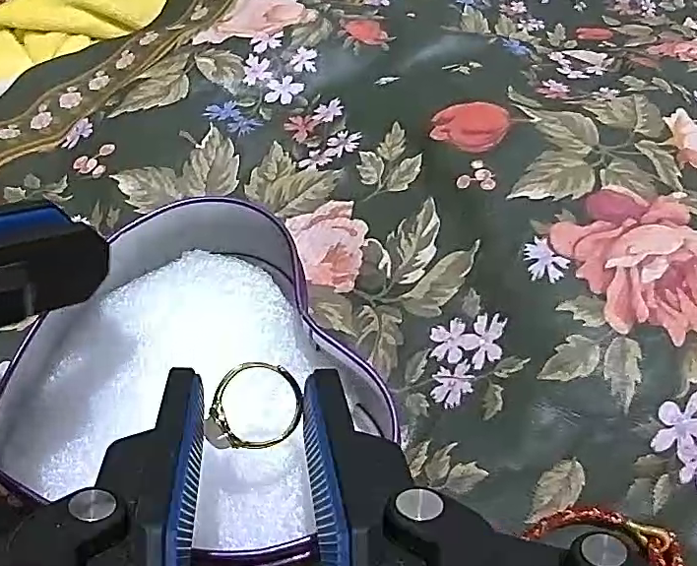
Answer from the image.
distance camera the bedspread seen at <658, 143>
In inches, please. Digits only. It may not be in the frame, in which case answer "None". 8.2
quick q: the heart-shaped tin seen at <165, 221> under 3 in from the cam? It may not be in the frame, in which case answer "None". No
